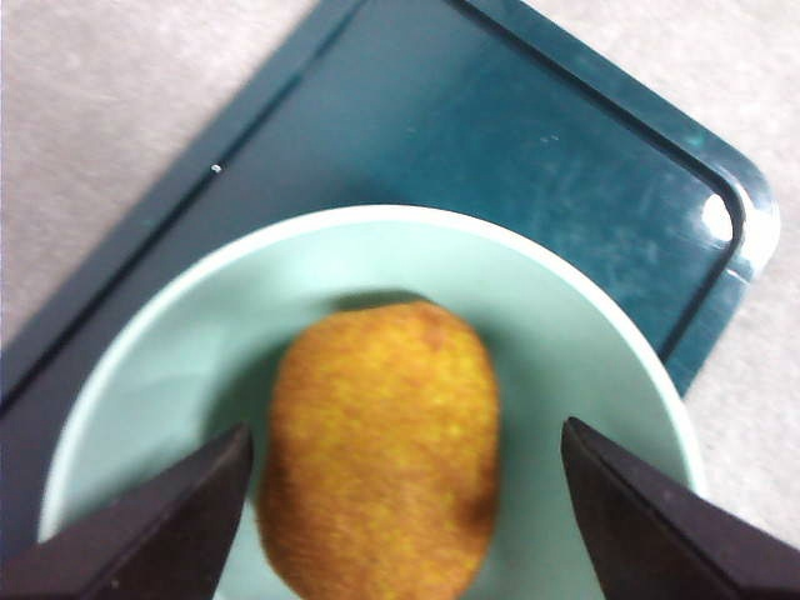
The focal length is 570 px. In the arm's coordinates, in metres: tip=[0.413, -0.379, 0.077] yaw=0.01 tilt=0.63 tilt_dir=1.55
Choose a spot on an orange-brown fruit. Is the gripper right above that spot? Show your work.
Orange-brown fruit: at (381, 451)
Going straight down, the gripper lands at: (414, 437)
Gap right in the picture ≈ -0.007 m
Gap up in the picture ≈ -0.003 m
Picture right, in the arm's axes = (cos(yaw), sin(yaw)) = (cos(0.01), sin(0.01)) = (1.000, 0.010)
Picture up, in the arm's axes = (-sin(yaw), cos(yaw)) = (-0.010, 1.000)
Move = gap right × picture right + gap up × picture up = -0.007 × (1.000, 0.010) + (-0.003) × (-0.010, 1.000) = (-0.007, -0.003) m
Target = tip + move = (0.413, -0.379) + (-0.007, -0.003) = (0.406, -0.382) m
Distance to move = √((-0.007)² + (-0.003)²) = 0.008 m
Lined up (within 0.02 m)? 0.008 < 0.02, so yes
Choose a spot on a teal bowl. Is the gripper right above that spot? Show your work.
Teal bowl: at (588, 363)
Going straight down, the gripper lands at: (414, 437)
Gap right in the picture ≈ 0.037 m
Gap up in the picture ≈ 0.015 m
Picture right, in the arm's axes = (cos(yaw), sin(yaw)) = (cos(0.01), sin(0.01)) = (1.000, 0.010)
Picture up, in the arm's axes = (-sin(yaw), cos(yaw)) = (-0.010, 1.000)
Move = gap right × picture right + gap up × picture up = 0.037 × (1.000, 0.010) + 0.015 × (-0.010, 1.000) = (0.037, 0.015) m
Target = tip + move = (0.413, -0.379) + (0.037, 0.015) = (0.450, -0.364) m
Distance to move = √(0.037² + 0.015²) = 0.040 m
Lined up (within 0.02 m)? 0.040 ≥ 0.02, so no
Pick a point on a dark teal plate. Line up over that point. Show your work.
Dark teal plate: at (500, 139)
Going straight down, the gripper lands at: (414, 437)
Gap right in the picture ≈ 0.029 m
Gap up in the picture ≈ 0.095 m
Picture right, in the arm's axes = (cos(yaw), sin(yaw)) = (cos(0.01), sin(0.01)) = (1.000, 0.010)
Picture up, in the arm's axes = (-sin(yaw), cos(yaw)) = (-0.010, 1.000)
Move = gap right × picture right + gap up × picture up = 0.029 × (1.000, 0.010) + 0.095 × (-0.010, 1.000) = (0.028, 0.095) m
Target = tip + move = (0.413, -0.379) + (0.028, 0.095) = (0.441, -0.284) m
Distance to move = √(0.028² + 0.095²) = 0.099 m
Lined up before moving (within 0.02 m)? 0.099 ≥ 0.02, so no
